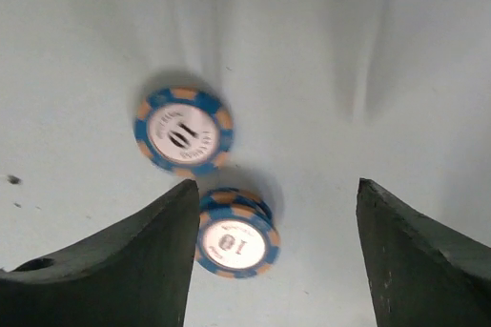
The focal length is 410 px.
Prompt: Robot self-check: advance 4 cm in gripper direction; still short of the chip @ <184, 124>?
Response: No.

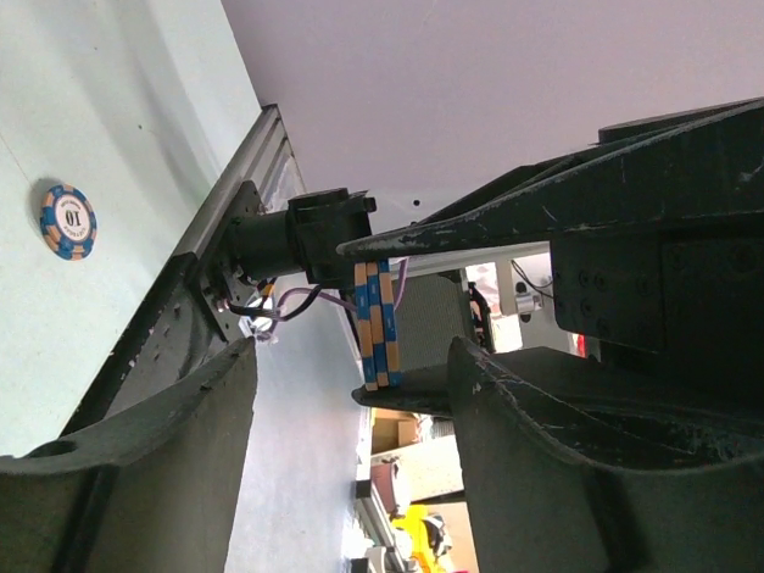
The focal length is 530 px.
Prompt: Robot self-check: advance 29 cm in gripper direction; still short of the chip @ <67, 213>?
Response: No.

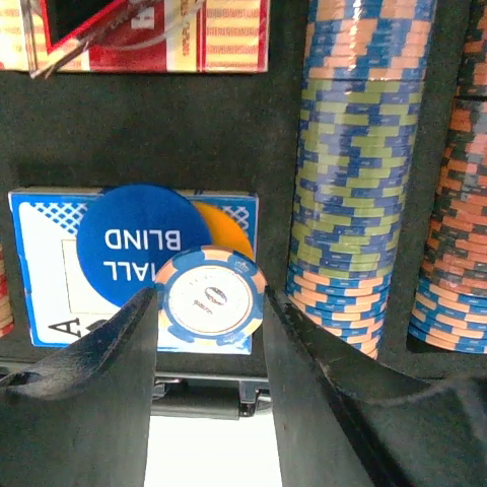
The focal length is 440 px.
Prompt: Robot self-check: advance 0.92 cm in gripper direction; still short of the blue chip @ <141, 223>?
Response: Yes.

